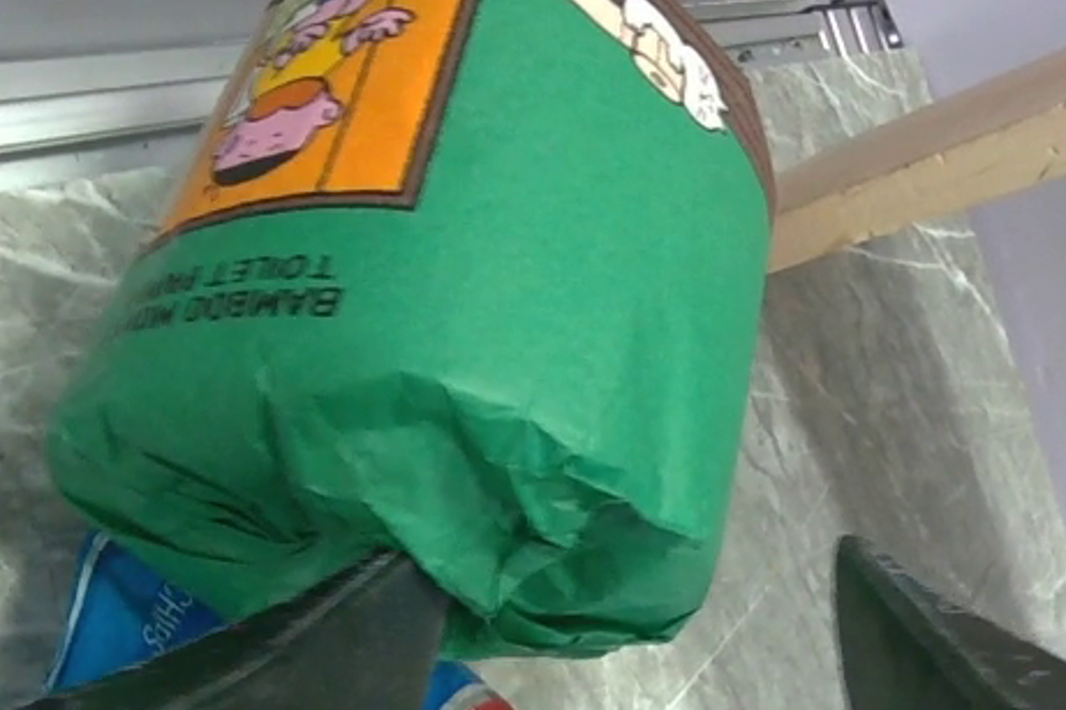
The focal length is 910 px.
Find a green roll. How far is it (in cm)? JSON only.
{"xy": [445, 301], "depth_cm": 12.7}
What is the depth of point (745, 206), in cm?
17.5
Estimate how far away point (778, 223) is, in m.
0.237
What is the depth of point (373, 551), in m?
0.132
